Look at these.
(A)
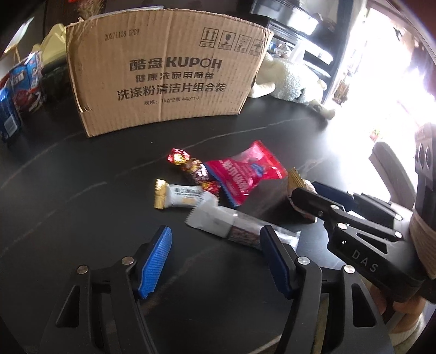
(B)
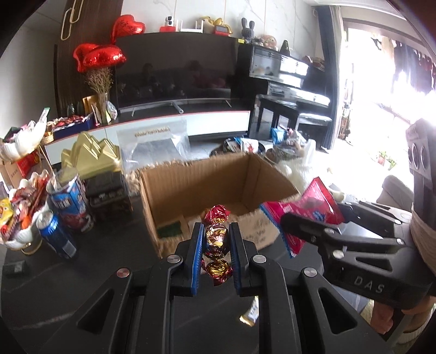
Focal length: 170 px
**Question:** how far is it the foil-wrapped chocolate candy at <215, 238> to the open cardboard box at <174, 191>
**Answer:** 227 mm

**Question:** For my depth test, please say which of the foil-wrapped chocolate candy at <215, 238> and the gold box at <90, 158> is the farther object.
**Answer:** The gold box

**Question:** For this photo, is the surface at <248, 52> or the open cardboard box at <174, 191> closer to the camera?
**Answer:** The open cardboard box at <174, 191>

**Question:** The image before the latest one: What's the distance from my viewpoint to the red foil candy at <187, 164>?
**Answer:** 164 mm

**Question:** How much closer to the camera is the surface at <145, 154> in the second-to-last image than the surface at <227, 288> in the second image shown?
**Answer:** 87 mm

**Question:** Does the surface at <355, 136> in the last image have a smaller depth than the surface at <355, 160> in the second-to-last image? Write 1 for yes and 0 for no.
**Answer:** 0

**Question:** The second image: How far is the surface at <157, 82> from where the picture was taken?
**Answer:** 1279 mm

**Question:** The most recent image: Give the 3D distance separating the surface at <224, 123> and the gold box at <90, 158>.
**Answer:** 1313 mm

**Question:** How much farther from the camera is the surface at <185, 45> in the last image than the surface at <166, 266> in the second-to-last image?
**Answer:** 996 mm

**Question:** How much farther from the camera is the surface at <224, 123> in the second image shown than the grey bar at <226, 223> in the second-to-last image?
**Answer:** 1350 mm

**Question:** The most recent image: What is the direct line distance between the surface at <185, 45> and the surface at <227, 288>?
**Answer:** 1728 mm

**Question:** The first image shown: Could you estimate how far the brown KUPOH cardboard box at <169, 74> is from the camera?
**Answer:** 150 mm

